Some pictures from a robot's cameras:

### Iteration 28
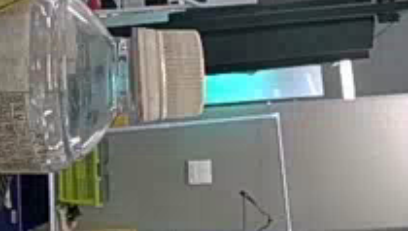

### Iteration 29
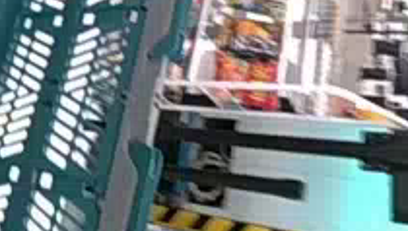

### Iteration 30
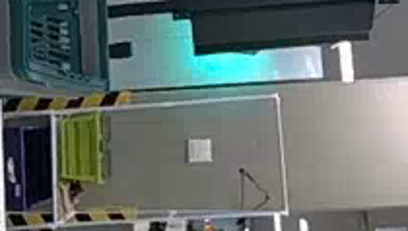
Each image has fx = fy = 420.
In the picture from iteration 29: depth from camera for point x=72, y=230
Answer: 37 centimeters from the camera.
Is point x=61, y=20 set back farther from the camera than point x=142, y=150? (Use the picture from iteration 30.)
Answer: no
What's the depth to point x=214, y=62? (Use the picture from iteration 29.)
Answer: I'd say 143 centimeters.
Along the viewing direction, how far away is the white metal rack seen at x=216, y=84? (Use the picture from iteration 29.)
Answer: Roughly 121 centimeters from the viewpoint.
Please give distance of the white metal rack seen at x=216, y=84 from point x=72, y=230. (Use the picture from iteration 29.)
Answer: Estimated: 87 centimeters.
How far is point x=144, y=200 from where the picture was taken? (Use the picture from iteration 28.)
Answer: Estimated at 232 centimeters.
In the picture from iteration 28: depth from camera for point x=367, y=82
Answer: I'd say 393 centimeters.
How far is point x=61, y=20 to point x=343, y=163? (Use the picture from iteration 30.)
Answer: Around 205 centimeters, point to point.
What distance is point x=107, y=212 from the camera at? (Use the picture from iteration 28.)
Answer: Looks like 232 centimeters.
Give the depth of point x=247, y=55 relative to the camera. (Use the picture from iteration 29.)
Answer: Its depth is about 146 centimeters.
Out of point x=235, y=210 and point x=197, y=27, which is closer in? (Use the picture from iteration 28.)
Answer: The nearer one is point x=197, y=27.
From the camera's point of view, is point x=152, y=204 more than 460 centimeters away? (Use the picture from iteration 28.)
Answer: no
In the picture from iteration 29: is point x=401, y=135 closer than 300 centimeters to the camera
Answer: yes
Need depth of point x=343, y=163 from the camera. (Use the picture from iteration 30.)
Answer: 237 centimeters or so.
